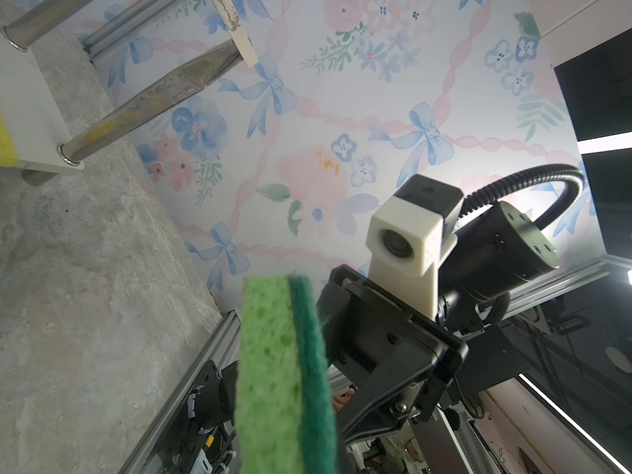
Give the end-effector-frame move to the chrome legs seen at (142, 104), all three parts. Tell me briefly.
Go 187 mm left, 64 mm up and 326 mm forward.
